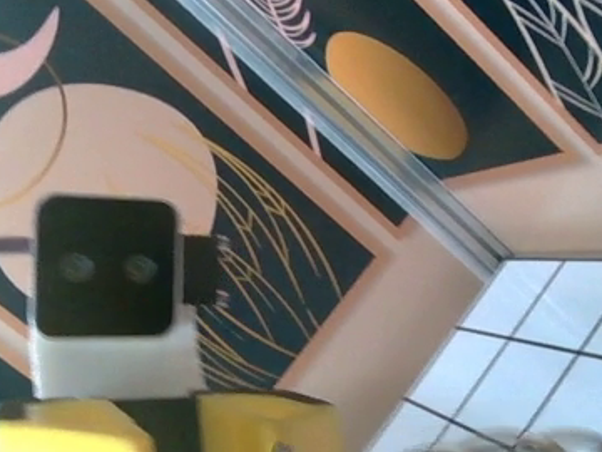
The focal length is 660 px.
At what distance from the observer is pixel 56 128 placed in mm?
699

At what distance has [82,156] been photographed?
70.6 cm

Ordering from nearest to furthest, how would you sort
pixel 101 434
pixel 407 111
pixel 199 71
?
pixel 101 434 → pixel 407 111 → pixel 199 71

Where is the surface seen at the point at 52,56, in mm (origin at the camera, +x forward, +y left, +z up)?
(701, 263, 179)

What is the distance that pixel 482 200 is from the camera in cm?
74.8

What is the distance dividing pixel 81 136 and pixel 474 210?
45.0 cm

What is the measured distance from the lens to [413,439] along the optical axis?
2.161 feet

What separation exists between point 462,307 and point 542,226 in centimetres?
16.1

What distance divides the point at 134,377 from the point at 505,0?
15.66 inches

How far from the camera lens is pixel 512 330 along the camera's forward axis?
656 millimetres

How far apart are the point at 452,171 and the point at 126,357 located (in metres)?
0.599

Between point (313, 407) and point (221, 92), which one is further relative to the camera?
point (221, 92)

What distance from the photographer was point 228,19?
0.738 meters

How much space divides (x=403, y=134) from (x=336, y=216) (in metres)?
0.121

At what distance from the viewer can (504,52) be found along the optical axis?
20.55 inches

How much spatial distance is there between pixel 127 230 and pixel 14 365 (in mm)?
558

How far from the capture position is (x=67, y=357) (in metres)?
0.186

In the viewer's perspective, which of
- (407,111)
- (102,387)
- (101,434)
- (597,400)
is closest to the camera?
(101,434)

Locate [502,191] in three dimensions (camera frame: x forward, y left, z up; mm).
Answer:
(705, -211, 35)

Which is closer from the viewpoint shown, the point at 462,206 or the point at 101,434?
the point at 101,434

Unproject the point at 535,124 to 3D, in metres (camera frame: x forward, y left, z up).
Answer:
(0.571, -0.197, 0.084)

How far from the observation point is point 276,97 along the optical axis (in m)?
0.769

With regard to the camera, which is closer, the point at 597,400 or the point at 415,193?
the point at 597,400
